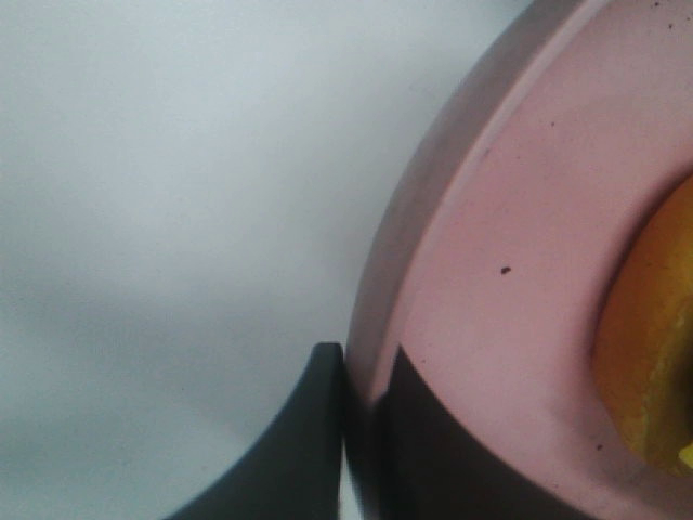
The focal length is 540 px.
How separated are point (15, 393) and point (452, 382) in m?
0.137

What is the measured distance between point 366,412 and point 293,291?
127 millimetres

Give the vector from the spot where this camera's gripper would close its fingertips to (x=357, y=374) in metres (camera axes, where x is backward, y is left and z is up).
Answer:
(0.024, -0.002, 0.008)

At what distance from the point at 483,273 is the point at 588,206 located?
3.3 centimetres

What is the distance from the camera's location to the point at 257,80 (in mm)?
184

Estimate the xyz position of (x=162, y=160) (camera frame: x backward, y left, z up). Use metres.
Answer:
(-0.178, 0.060, 0.026)

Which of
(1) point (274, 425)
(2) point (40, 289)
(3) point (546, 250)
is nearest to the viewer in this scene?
(1) point (274, 425)

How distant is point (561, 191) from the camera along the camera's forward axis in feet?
0.415

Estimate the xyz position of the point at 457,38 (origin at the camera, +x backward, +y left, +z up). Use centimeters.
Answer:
(-22.0, -4.4, 8.2)

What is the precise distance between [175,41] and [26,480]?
0.152 metres

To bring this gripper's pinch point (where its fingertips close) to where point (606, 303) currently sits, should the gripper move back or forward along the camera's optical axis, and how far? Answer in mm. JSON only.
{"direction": "forward", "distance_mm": 26}

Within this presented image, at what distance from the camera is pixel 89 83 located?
0.160m

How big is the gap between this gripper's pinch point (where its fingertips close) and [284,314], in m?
0.098

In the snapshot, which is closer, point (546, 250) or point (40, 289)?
point (546, 250)

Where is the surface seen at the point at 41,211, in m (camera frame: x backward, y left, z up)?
(-0.162, 0.091, 0.009)

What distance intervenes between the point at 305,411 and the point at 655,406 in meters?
0.100

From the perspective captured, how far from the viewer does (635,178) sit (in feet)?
0.441

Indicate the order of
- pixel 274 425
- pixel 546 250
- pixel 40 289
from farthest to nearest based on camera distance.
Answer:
pixel 40 289 > pixel 546 250 > pixel 274 425

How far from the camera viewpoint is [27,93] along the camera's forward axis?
153mm

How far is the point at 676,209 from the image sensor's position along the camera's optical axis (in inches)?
5.50

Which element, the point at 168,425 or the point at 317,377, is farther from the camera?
the point at 168,425

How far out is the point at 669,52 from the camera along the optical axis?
0.384ft

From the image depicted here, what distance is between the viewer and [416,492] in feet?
0.216

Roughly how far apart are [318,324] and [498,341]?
0.105 metres

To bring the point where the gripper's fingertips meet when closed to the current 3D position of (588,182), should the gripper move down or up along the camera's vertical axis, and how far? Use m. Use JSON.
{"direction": "up", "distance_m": 0.045}

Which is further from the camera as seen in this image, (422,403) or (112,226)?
(112,226)

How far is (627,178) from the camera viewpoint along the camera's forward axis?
0.134 m
